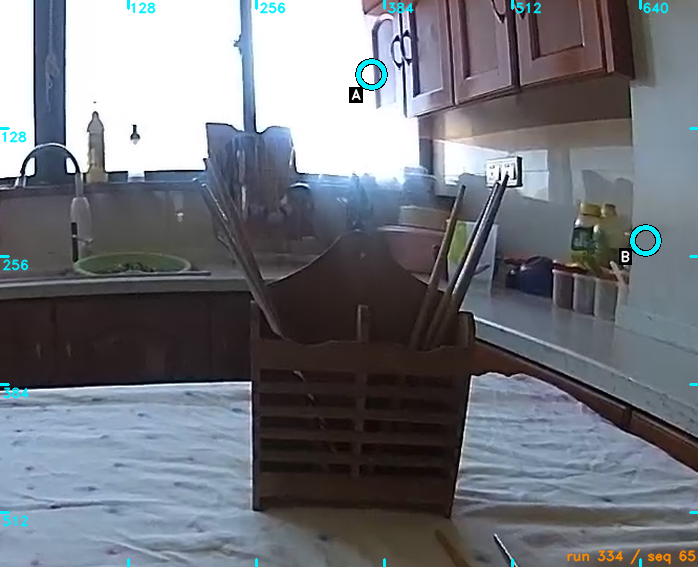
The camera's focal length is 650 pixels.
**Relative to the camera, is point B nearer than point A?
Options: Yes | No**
Yes

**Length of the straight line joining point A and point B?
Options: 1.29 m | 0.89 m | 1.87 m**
1.29 m

